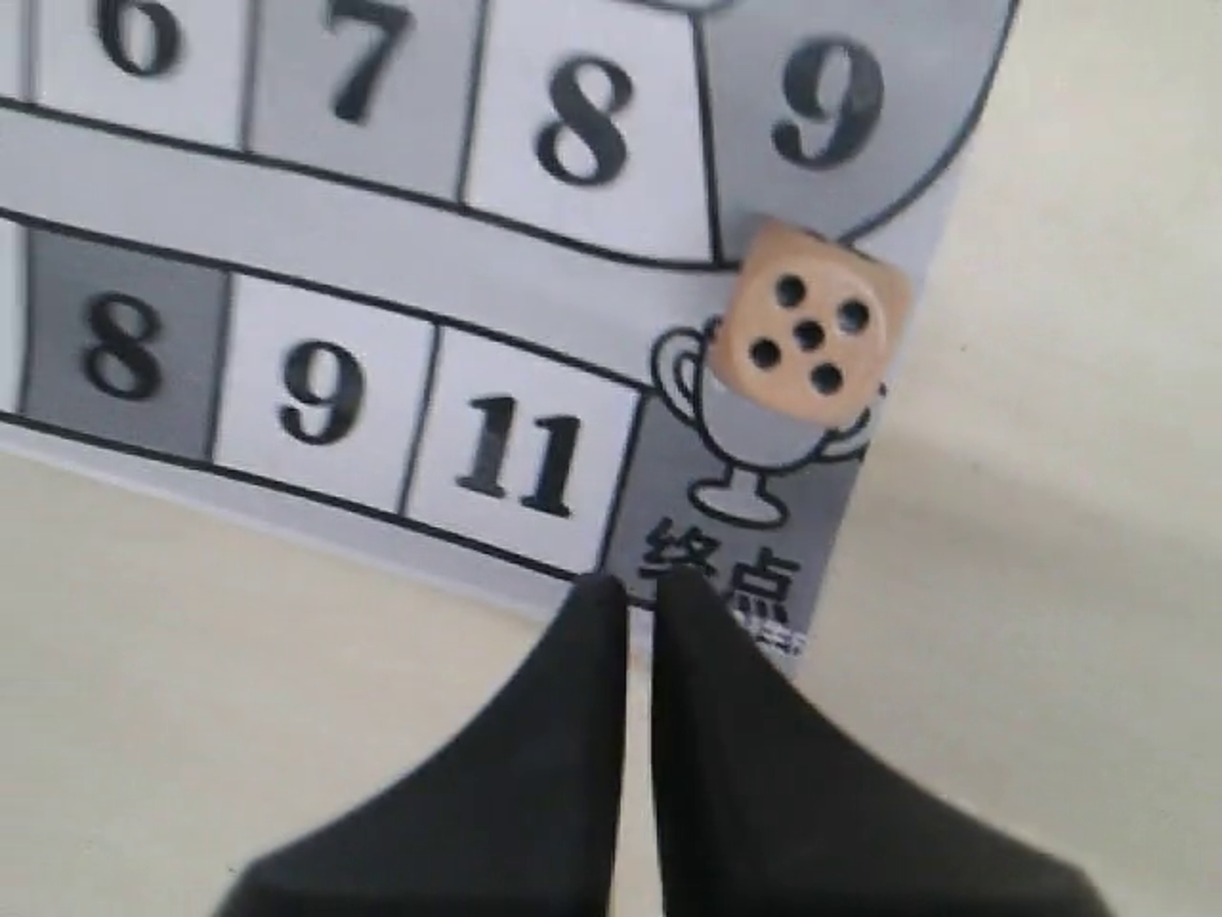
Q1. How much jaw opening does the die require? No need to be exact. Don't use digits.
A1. Three centimetres.

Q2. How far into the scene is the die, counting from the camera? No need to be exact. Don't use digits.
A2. Seventeen centimetres.

